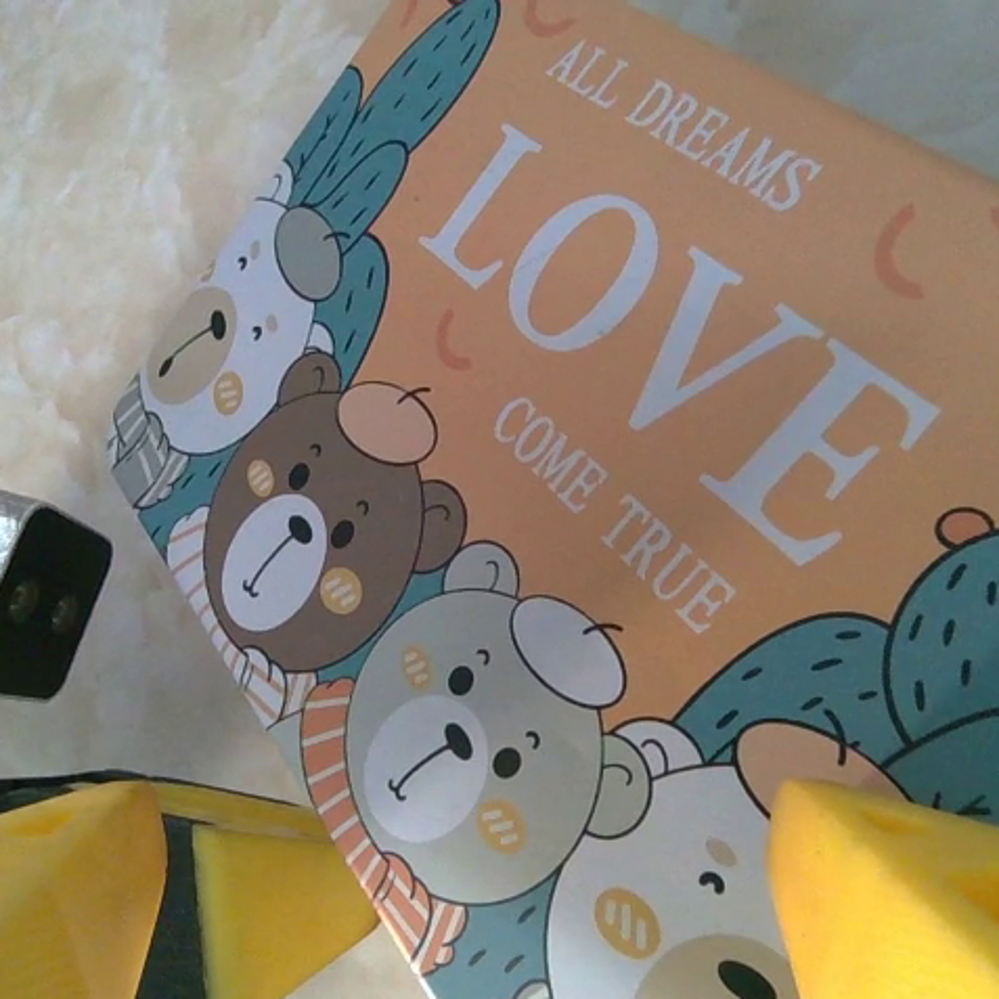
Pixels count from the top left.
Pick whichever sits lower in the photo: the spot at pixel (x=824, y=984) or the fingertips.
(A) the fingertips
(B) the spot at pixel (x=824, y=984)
B
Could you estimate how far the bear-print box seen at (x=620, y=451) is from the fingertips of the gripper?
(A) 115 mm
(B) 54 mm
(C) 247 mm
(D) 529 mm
B
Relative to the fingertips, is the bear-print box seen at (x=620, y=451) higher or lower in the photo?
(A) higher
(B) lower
A
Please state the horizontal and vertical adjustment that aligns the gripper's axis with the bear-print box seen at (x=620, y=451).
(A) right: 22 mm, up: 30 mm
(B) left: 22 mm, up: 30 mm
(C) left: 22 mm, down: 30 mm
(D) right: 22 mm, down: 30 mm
A
